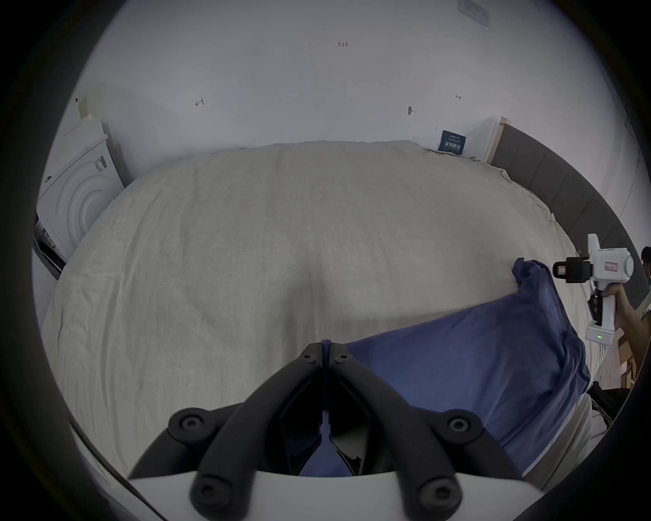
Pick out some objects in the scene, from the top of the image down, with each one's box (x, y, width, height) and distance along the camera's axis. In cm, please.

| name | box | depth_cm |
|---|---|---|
| dark blue box | [438, 130, 28, 25] | 78.9 |
| beige bed sheet | [42, 141, 532, 333] | 26.1 |

